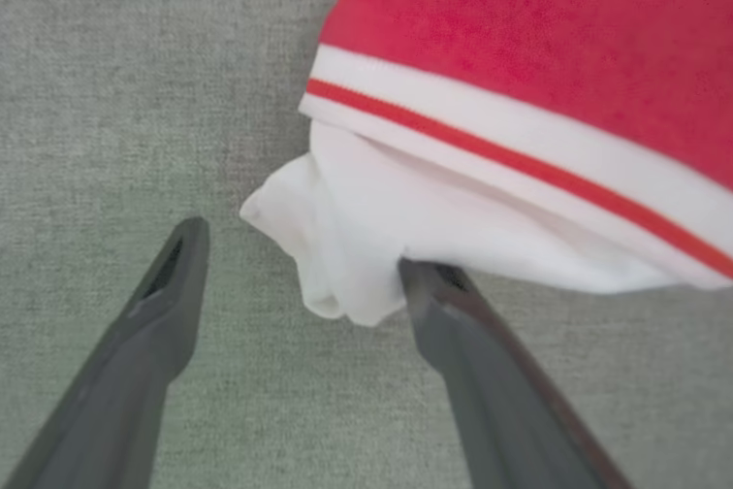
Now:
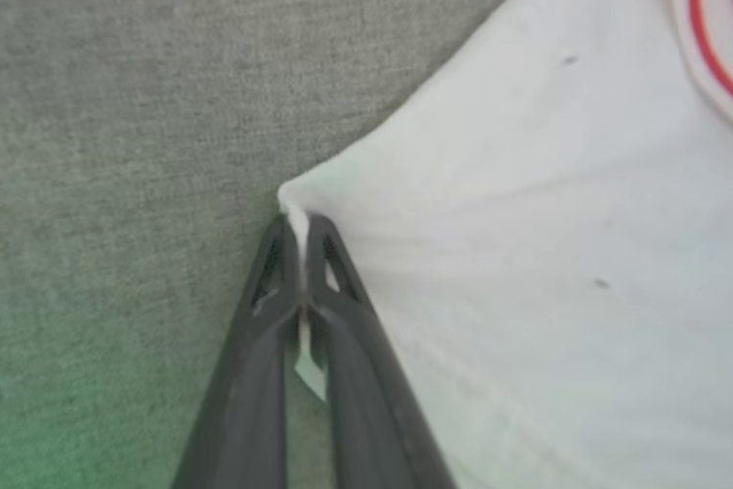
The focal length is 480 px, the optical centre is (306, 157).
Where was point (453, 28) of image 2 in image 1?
out of view
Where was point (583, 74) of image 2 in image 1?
out of view
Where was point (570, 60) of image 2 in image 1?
out of view
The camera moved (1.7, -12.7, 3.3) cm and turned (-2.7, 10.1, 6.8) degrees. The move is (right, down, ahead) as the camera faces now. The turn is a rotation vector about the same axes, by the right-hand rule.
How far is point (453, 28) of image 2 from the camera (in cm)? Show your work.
Same point in image 1: out of view, so can't triangulate
Depth ≈ 9.8 cm
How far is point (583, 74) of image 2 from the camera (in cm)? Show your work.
Same point in image 1: out of view, so can't triangulate
Depth ≈ 10.2 cm
